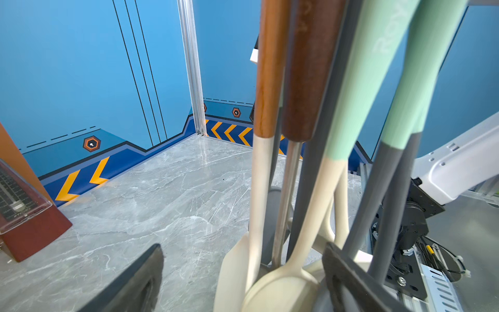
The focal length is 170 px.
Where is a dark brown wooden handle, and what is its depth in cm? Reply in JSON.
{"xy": [317, 15], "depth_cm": 6.5}
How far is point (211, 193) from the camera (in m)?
0.506
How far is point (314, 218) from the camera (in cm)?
10.8
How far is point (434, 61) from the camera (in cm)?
7.0
